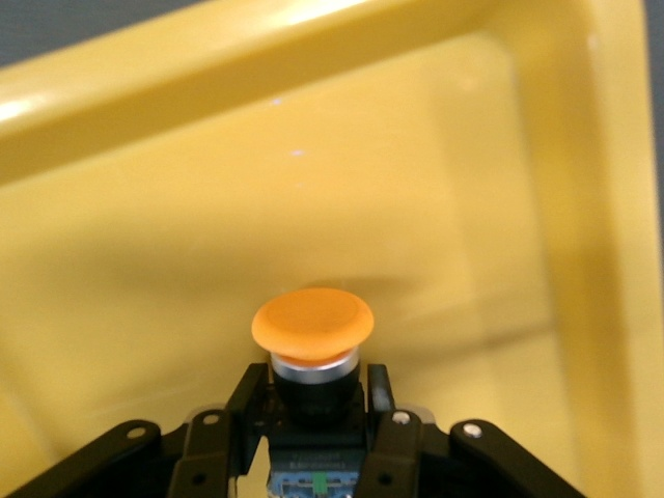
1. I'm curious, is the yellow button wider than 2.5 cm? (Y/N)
Y
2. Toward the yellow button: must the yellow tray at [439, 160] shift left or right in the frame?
left
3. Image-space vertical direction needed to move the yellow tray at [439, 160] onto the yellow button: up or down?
down
